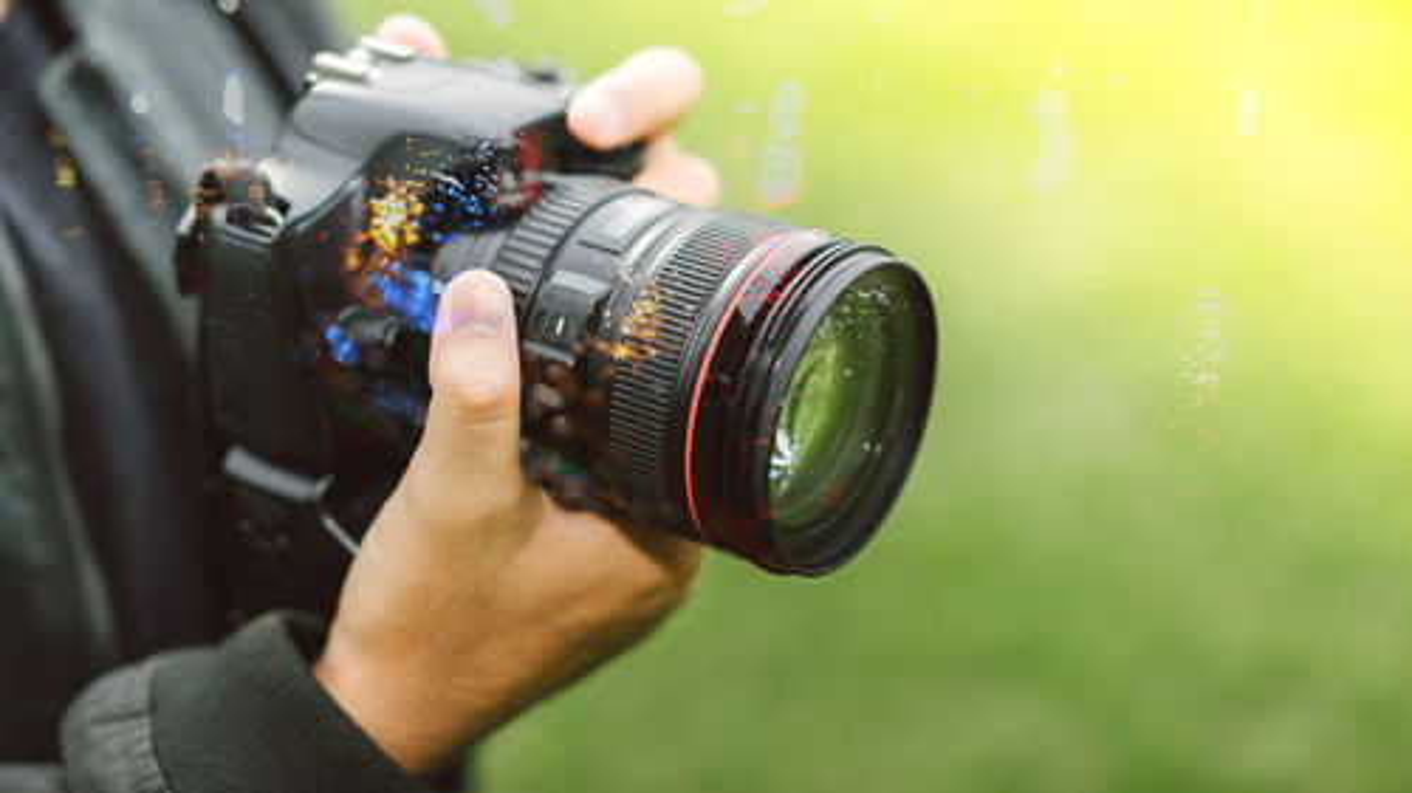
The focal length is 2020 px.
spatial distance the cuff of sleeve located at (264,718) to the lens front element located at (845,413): 6.7 in
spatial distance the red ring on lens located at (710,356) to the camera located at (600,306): 1.4 in
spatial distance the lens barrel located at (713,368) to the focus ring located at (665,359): 0.6 in
